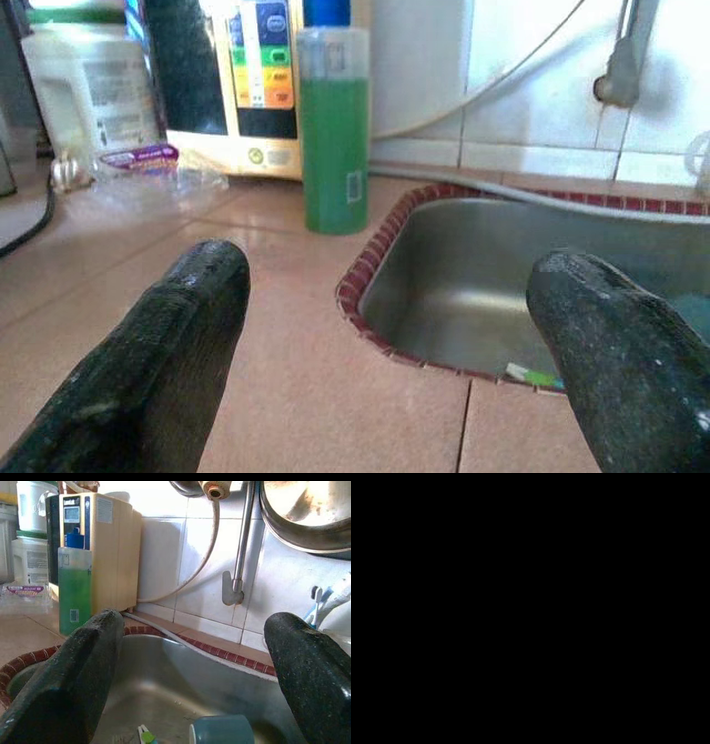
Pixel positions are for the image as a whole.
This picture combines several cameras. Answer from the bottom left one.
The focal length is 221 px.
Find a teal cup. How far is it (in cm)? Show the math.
Pixel: (221, 732)
Edges: (189, 729), (252, 729)
Span in pixels = 252 - 189 = 63 px
Actual span ≈ 10.6 cm
Distance from the camera = focal length * actual span / span in pixels = 221 * 10.6 / 63 = 37.2 cm
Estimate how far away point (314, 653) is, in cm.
6.9
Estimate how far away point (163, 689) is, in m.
0.533
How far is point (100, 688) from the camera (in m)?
0.071
